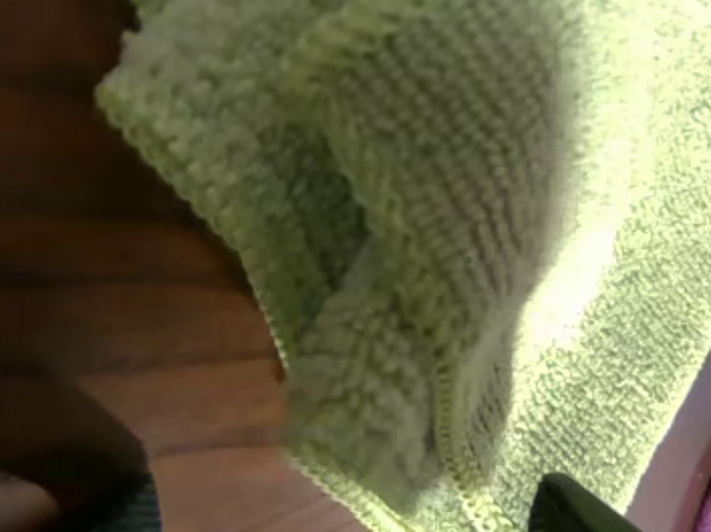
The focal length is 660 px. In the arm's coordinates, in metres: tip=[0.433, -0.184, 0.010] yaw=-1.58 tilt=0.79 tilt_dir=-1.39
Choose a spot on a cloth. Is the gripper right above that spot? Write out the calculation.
Cloth: pixel (456, 101)
Spot straight below the gripper: (247, 448)
Offset right in the picture ≈ 0.027 m
Offset up in the picture ≈ 0.056 m
Picture right, in the arm's axes = (cos(yaw), sin(yaw)) = (cos(-1.58), sin(-1.58)) = (-0.009, -1.000)
Picture up, in the arm's axes = (-sin(yaw), cos(yaw)) = (1.000, -0.009)
Move = offset right * picture right + offset up * picture up = 0.027 * (-0.009, -1.000) + 0.056 * (1.000, -0.009) = (0.056, -0.028) m
Goal = tip + move = (0.433, -0.184) + (0.056, -0.028) = (0.489, -0.212) m
Length of the move = sqrt(0.056^2 + (-0.028)^2) = 0.063 m
Lined up (within 0.02 m)? 0.063 >= 0.02, so no
